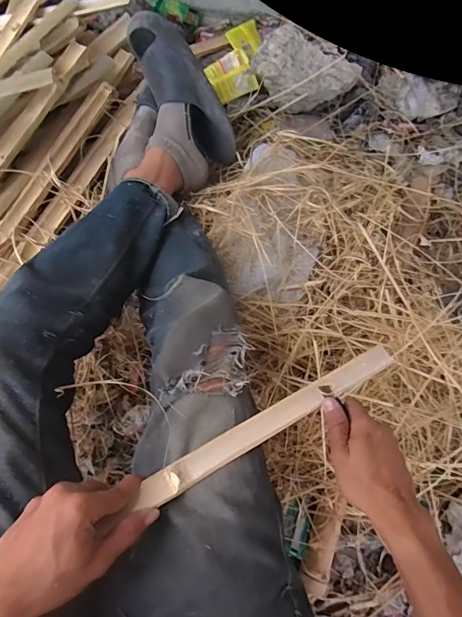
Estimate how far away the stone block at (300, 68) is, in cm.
93.1
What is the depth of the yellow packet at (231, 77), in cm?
96.7
